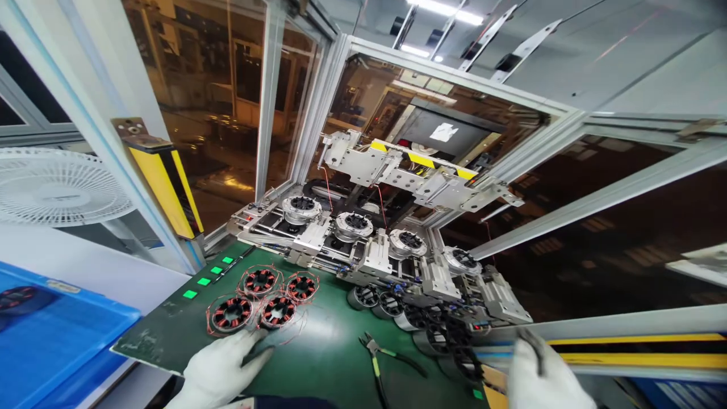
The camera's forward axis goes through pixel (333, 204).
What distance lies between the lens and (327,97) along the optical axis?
2.517 ft

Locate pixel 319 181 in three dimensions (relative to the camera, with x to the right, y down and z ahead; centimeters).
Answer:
(-7.6, -16.2, 95.6)

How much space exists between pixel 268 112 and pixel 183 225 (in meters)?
0.464

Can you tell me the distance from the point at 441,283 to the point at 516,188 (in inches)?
175.10

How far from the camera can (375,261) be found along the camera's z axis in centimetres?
37.4

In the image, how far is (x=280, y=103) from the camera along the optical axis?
2.730 meters

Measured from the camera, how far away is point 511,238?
671mm

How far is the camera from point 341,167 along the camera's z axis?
576 millimetres

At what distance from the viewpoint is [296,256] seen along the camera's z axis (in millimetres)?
415

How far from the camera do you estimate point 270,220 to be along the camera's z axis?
62.5 cm

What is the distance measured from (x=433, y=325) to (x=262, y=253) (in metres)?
0.492

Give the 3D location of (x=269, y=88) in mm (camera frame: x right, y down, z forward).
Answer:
(-171, -407, 474)

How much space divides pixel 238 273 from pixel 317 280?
0.652ft

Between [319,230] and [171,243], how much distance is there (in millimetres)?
348

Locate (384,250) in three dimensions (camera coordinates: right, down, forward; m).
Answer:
(0.117, 0.140, 0.409)

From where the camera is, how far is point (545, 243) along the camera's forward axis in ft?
8.337

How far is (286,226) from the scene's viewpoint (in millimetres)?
568

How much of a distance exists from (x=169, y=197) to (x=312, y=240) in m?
0.259
